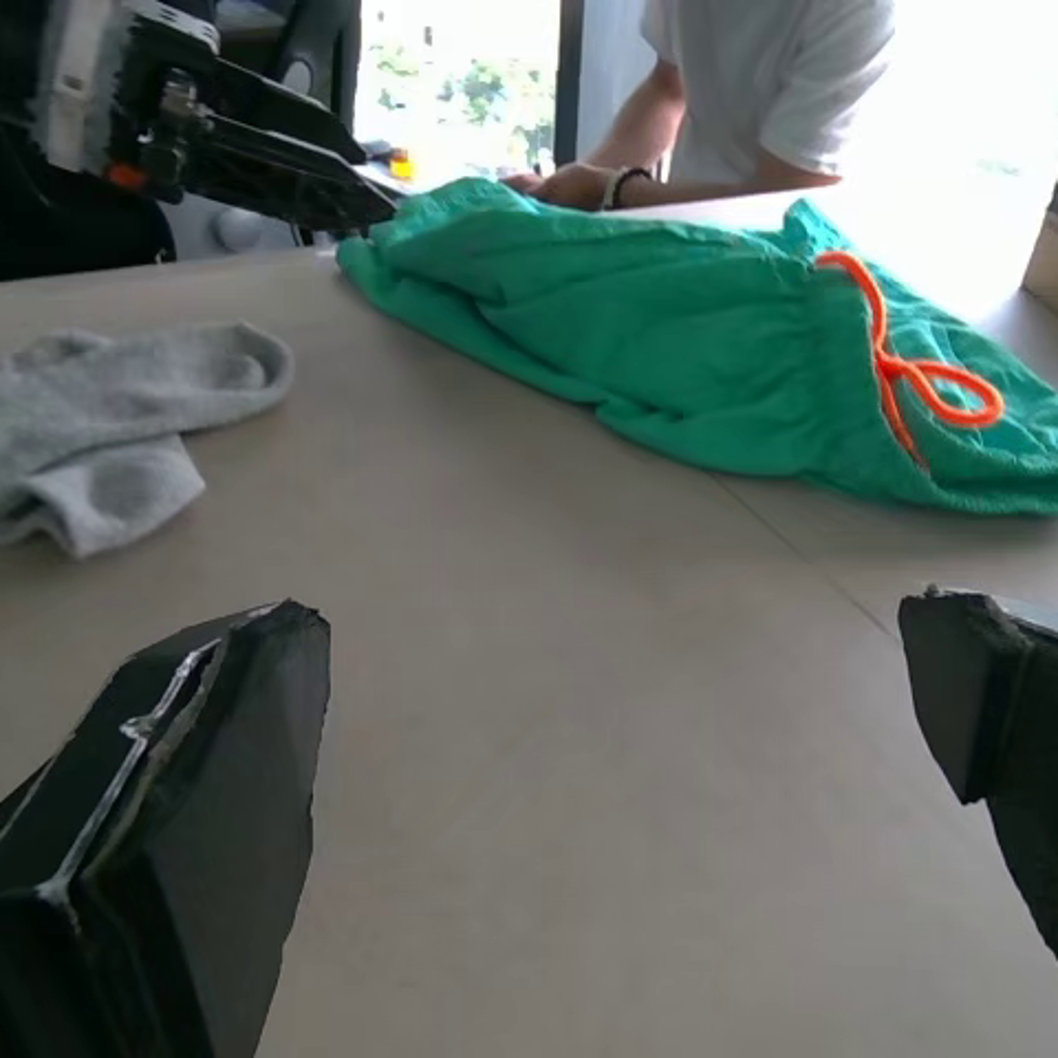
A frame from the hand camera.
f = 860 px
Query: If the robot turned its wrist camera as little as possible so that the shorts at (719, 353) ended up dead centre, would it turn left or right?
Result: right
Query: In standard image coordinates, is the x value of the shorts at (719, 353) less than half the image width?
Result: no
